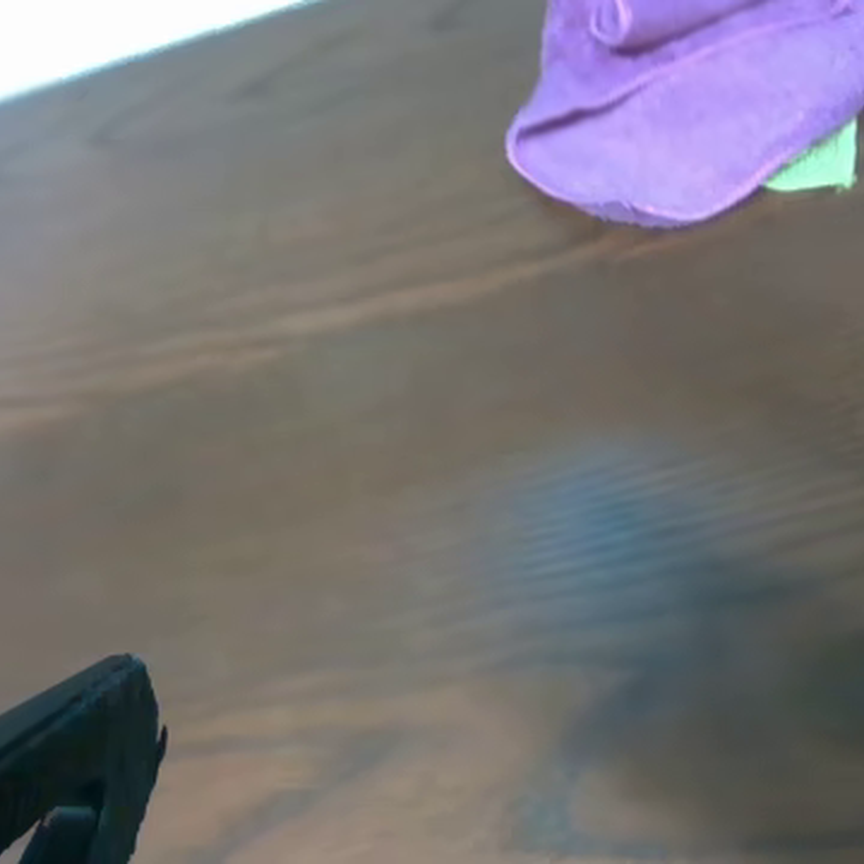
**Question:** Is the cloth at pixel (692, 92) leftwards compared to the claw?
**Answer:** no

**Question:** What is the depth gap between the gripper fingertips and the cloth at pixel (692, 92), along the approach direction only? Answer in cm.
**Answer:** 32.2 cm

